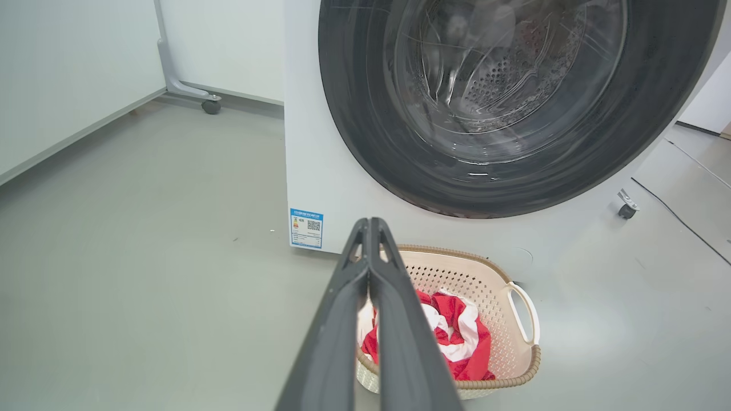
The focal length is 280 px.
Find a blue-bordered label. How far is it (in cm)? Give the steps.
Position in the image: (305, 221)
Edge pixels: (290, 227), (321, 230)
Size in pixels = sqrt((321 - 290)^2 + (230 - 227)^2) = 31 px
True size ≈ 7.3 cm
Depth = focal length * true size / size in pixels = 280 * 7.3 / 31 = 65.9 cm
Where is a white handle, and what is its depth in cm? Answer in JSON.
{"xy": [514, 287], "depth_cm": 49.2}
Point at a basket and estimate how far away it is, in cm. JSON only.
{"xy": [458, 272], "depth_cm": 55.7}
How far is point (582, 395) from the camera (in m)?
0.537
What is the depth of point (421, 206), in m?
0.510
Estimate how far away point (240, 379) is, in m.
0.460
